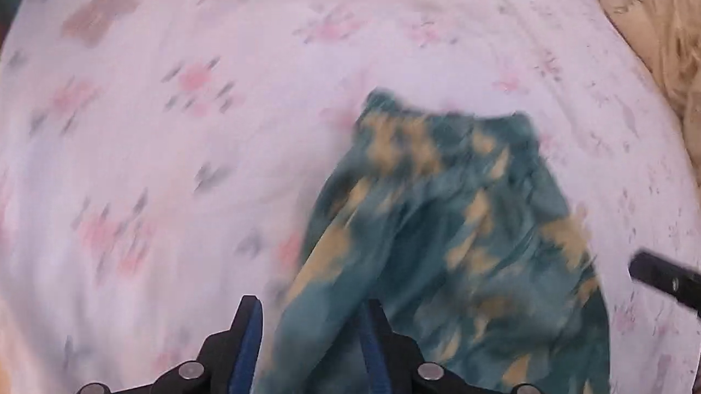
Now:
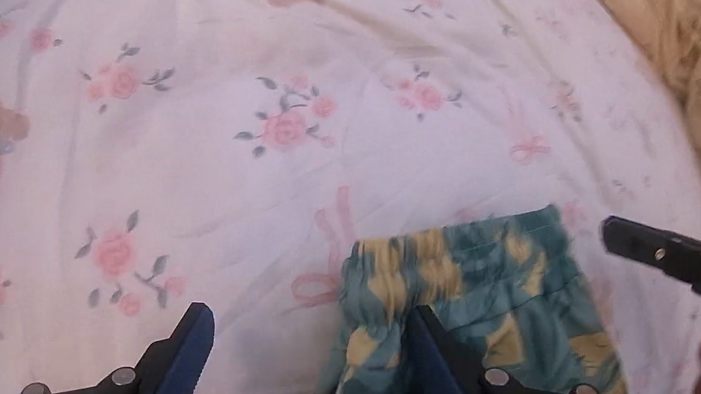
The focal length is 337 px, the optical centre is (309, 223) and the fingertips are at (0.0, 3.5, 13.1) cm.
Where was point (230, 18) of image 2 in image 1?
out of view
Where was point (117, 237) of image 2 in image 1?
[200, 69]
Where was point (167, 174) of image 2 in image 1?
[242, 42]
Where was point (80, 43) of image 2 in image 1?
out of view
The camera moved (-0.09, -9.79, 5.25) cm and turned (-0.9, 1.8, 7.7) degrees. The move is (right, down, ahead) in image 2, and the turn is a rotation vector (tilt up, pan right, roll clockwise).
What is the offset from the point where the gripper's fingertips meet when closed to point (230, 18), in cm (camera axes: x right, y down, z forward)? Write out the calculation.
Match in image 1: out of view, so can't triangulate
Depth ≈ 17.1 cm
Right of the camera ≈ -4.8 cm
Down from the camera ≈ -12.4 cm
Offset = (right, down, depth) - fingertips = (-4.8, -12.4, 17.1) - (0.0, 3.5, 13.1) = (-4.8, -15.9, 4.0) cm
Would closing now pinch that exact spot? no
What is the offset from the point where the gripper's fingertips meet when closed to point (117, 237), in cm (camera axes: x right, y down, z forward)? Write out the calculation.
Match in image 1: (200, 69)
Lens distortion: too large to triangulate
Depth ≈ 13.8 cm
Right of the camera ≈ -8.9 cm
Down from the camera ≈ 0.6 cm
Offset = (right, down, depth) - fingertips = (-8.9, 0.6, 13.8) - (0.0, 3.5, 13.1) = (-8.9, -2.9, 0.7) cm
Would closing now pinch that exact spot? no
